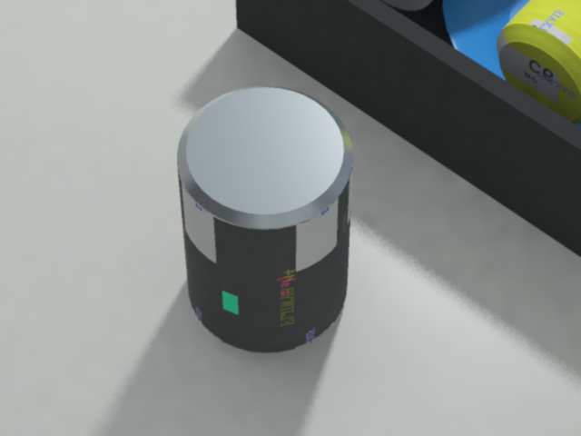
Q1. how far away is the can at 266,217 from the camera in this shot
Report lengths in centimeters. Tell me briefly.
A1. The camera is 76 centimeters from the can at 266,217.

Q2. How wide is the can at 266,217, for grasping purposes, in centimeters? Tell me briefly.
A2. About 7 centimeters across.

